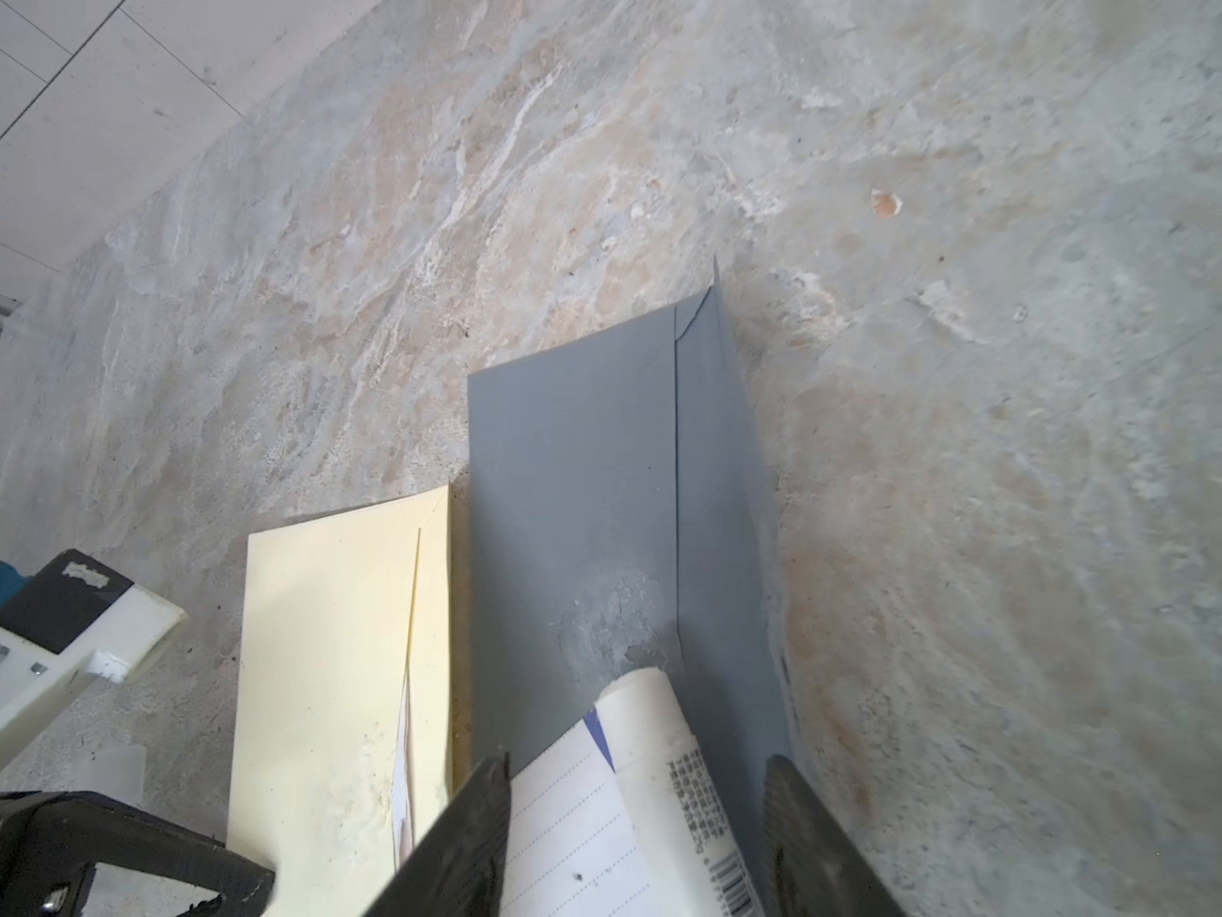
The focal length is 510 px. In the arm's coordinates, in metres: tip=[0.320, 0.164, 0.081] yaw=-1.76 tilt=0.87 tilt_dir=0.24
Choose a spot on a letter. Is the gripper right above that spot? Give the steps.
Letter: at (560, 834)
Spot straight below the gripper: (687, 756)
Offset right in the image: about -0.053 m
Offset up in the image: about -0.027 m
Image right, in the arm's axes = (cos(yaw), sin(yaw)) = (cos(-1.76), sin(-1.76)) = (-0.188, -0.982)
Image up, in the arm's axes = (-sin(yaw), cos(yaw)) = (0.982, -0.188)
Move = offset right * image right + offset up * image up = -0.053 * (-0.188, -0.982) + (-0.027) * (0.982, -0.188) = (-0.017, 0.057) m
New position = tip + move = (0.320, 0.164) + (-0.017, 0.057) = (0.303, 0.221) m
Length of the move = sqrt((-0.017)^2 + 0.057^2) = 0.059 m
Lined up (within 0.02 m)? 0.059 >= 0.02, so no
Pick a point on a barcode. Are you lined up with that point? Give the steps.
Barcode: at (732, 888)
Spot straight below the gripper: (687, 756)
Offset right in the image: about 0.010 m
Offset up in the image: about -0.025 m
Image right, in the arm's axes = (cos(yaw), sin(yaw)) = (cos(-1.76), sin(-1.76)) = (-0.188, -0.982)
Image up, in the arm's axes = (-sin(yaw), cos(yaw)) = (0.982, -0.188)
Move = offset right * image right + offset up * image up = 0.010 * (-0.188, -0.982) + (-0.025) * (0.982, -0.188) = (-0.026, -0.005) m
New position = tip + move = (0.320, 0.164) + (-0.026, -0.005) = (0.294, 0.159) m
Length of the move = sqrt((-0.026)^2 + (-0.005)^2) = 0.026 m
Lined up (within 0.02 m)? 0.026 >= 0.02, so no
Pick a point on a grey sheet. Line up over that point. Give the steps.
Grey sheet: at (574, 492)
Spot straight below the gripper: (687, 756)
Offset right in the image: about -0.049 m
Offset up in the image: about 0.077 m
Image right, in the arm's axes = (cos(yaw), sin(yaw)) = (cos(-1.76), sin(-1.76)) = (-0.188, -0.982)
Image up, in the arm's axes = (-sin(yaw), cos(yaw)) = (0.982, -0.188)
Move = offset right * image right + offset up * image up = -0.049 * (-0.188, -0.982) + 0.077 * (0.982, -0.188) = (0.085, 0.034) m
New position = tip + move = (0.320, 0.164) + (0.085, 0.034) = (0.405, 0.198) m
Length of the move = sqrt(0.085^2 + 0.034^2) = 0.092 m
Lined up before the move (within 0.02 m)? 0.092 >= 0.02, so no
